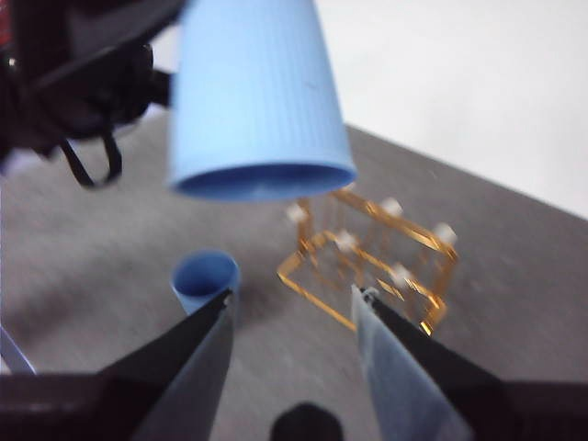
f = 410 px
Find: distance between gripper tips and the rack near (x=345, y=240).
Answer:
15.3 in
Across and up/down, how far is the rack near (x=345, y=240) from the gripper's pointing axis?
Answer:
2.2 in right and 5.5 in down
